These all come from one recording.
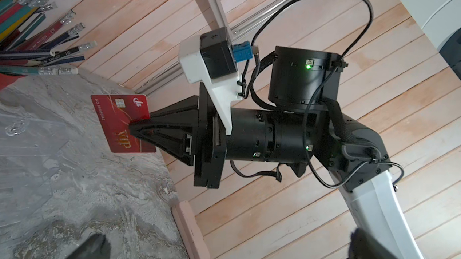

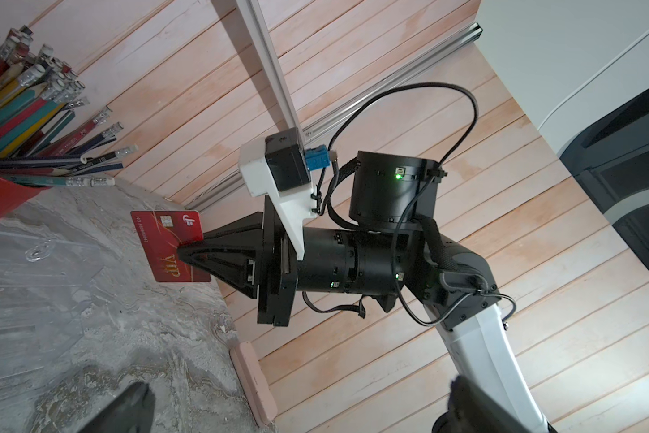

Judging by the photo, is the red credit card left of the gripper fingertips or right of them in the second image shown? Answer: Left
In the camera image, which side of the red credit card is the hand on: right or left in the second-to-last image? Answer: Right
